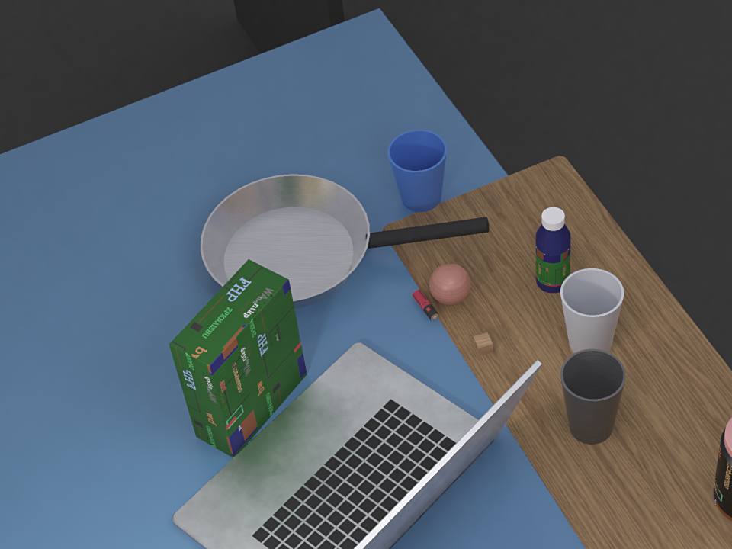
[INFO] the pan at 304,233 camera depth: 2.32 m.
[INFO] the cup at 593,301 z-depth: 2.14 m.
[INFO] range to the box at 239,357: 1.99 m.
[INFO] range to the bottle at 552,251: 2.15 m.
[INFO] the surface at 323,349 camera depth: 2.19 m.
